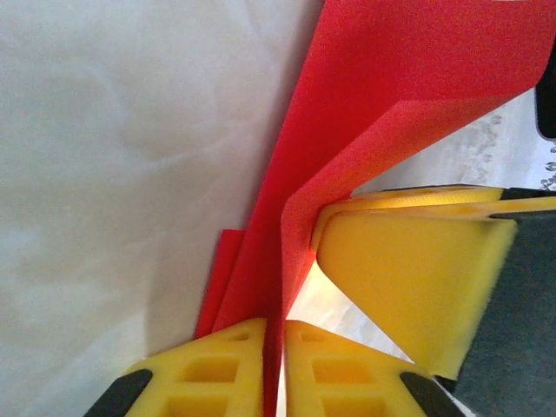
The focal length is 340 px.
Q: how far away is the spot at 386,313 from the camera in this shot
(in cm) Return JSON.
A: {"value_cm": 7.4}
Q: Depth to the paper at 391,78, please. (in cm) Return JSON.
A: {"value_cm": 8.8}
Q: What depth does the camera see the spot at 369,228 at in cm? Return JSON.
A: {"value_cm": 7.8}
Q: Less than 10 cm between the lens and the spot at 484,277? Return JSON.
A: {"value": true}
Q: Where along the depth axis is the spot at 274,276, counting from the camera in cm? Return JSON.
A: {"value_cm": 8.9}
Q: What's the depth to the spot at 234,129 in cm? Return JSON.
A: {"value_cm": 7.3}
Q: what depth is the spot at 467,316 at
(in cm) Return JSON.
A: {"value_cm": 6.4}
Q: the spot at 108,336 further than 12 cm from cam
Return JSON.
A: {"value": false}
